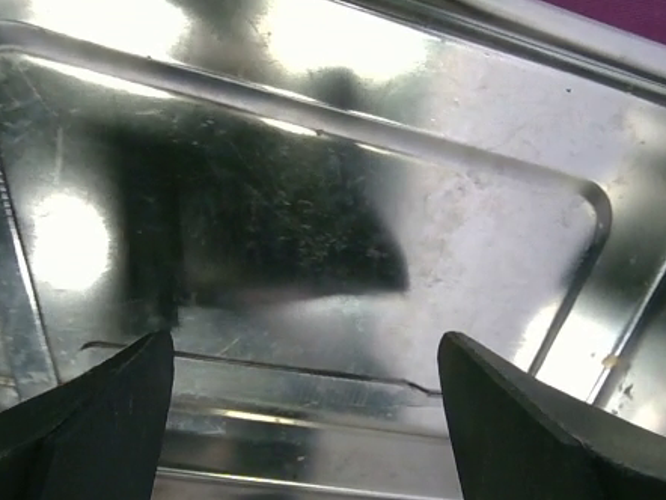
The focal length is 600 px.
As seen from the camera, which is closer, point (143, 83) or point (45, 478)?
point (45, 478)

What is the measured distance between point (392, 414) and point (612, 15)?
4.76 inches

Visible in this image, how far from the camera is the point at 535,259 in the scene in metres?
0.154

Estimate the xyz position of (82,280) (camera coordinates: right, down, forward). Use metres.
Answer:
(-0.061, 0.007, 0.140)

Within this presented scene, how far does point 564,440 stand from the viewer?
0.263ft

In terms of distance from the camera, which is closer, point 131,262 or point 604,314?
point 131,262

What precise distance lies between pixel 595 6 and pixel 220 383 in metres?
0.138

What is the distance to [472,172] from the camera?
144mm

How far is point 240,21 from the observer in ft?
0.406

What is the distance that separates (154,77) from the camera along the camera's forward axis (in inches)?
4.95

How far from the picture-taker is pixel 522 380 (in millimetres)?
108

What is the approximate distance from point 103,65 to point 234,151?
1.27 inches

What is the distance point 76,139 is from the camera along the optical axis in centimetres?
12.7

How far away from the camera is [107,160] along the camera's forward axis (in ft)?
0.427

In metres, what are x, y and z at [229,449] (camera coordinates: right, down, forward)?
(-0.029, 0.056, 0.164)

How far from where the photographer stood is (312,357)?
157 mm

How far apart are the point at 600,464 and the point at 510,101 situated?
0.092 metres

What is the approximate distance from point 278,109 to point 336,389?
77 millimetres

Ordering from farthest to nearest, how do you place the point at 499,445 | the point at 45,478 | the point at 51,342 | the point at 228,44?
1. the point at 51,342
2. the point at 228,44
3. the point at 499,445
4. the point at 45,478

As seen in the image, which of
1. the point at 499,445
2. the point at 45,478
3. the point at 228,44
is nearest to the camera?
the point at 45,478

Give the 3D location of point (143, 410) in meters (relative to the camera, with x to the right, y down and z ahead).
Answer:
(-0.039, 0.033, 0.120)

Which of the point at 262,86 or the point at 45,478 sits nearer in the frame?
the point at 45,478

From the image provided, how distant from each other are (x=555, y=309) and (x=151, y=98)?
4.51 inches
